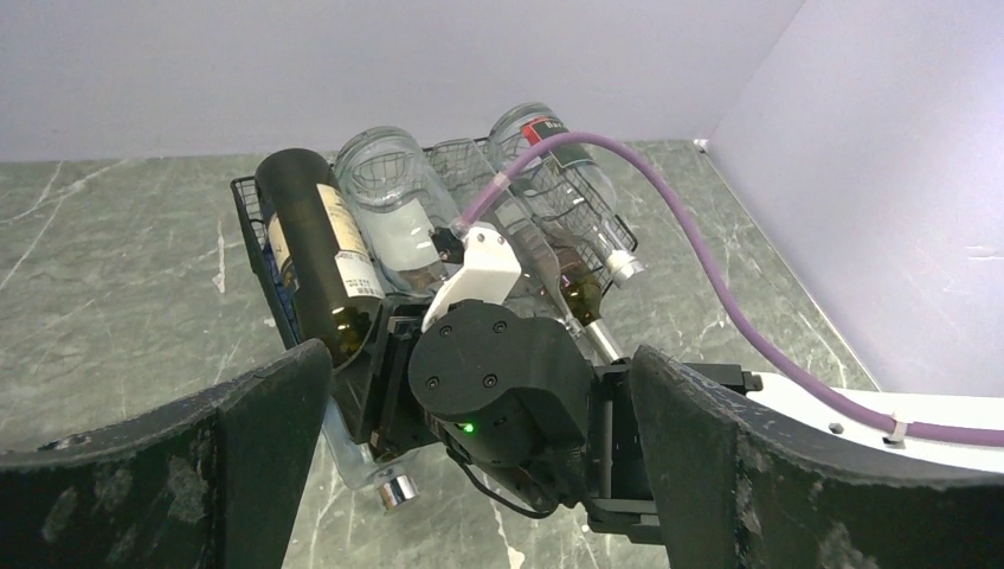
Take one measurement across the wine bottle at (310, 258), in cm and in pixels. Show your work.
Actual size: about 6.9 cm
Edge pixels: (280, 269), (361, 240)
Apparent size = sqrt((361 - 280)^2 + (269 - 240)^2) = 86 px
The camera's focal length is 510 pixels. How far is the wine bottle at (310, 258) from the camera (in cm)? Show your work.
Depth = focal length * actual size / apparent size = 510 * 6.9 / 86 = 40.9 cm
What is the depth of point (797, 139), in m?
0.852
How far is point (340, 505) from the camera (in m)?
0.474
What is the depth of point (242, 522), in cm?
9.5
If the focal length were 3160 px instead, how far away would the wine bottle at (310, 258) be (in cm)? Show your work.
Depth = focal length * actual size / apparent size = 3160 * 6.9 / 86 = 253.5 cm
